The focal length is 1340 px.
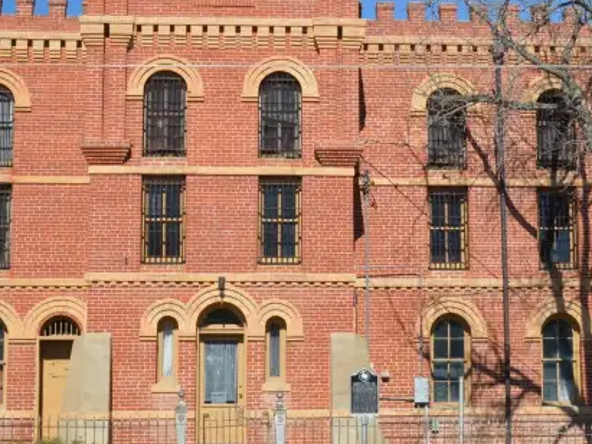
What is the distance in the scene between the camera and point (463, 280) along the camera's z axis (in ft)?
100.0

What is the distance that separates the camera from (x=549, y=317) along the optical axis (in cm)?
3067

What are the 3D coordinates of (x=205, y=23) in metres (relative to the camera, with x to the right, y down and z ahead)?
(-1.96, -4.28, 28.85)

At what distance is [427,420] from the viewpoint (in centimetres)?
2922

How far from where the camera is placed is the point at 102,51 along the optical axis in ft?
94.5

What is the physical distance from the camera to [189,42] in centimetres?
2892

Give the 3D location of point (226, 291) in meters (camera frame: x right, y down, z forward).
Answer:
(-1.45, 1.46, 28.40)

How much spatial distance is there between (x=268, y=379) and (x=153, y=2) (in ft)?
27.8

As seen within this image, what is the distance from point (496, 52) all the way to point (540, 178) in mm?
3256

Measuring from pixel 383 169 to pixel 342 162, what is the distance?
229 cm

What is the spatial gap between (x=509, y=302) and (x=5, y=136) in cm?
1206

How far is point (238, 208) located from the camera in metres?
28.7

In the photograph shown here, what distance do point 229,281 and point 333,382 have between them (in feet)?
9.99

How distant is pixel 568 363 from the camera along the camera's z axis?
30837mm

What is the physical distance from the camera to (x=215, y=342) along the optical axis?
28743 millimetres

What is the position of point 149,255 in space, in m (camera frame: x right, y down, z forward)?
(-3.13, 0.71, 28.82)

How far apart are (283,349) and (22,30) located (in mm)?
9409

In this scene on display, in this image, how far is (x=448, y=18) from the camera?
101 ft
